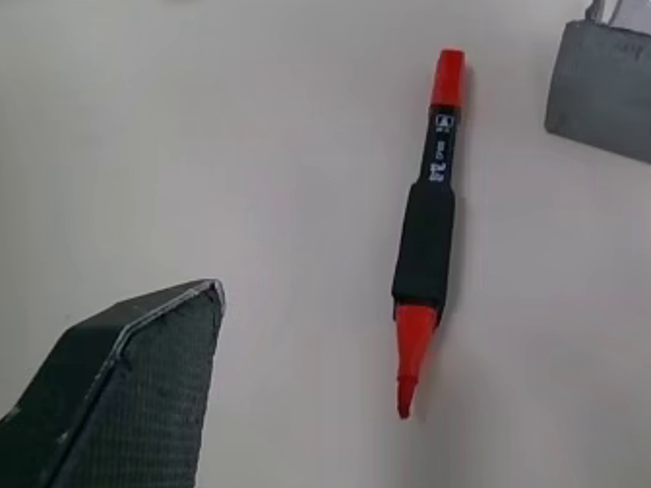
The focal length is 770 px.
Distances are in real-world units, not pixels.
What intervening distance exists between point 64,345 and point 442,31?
0.23m

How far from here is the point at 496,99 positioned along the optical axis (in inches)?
9.76

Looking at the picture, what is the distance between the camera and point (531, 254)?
0.20 metres

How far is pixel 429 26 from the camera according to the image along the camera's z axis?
27.8cm

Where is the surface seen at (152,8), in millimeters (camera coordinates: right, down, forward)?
(-64, -88, 295)

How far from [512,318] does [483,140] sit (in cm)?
6.9

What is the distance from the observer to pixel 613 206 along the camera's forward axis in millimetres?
213

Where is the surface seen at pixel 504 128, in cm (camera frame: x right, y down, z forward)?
(5.7, -3.7, 23.9)

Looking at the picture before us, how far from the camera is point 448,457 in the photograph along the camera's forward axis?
6.51 inches

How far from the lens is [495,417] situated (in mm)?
170

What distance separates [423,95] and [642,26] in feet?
0.28

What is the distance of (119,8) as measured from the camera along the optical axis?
0.971 feet

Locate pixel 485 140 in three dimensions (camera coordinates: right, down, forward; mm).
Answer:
(50, -32, 235)

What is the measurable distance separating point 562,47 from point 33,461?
0.613 ft

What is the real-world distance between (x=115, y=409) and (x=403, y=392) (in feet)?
0.36

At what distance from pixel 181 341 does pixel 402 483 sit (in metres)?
0.09

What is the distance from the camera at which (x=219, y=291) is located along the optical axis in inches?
4.19

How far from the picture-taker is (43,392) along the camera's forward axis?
6.9cm
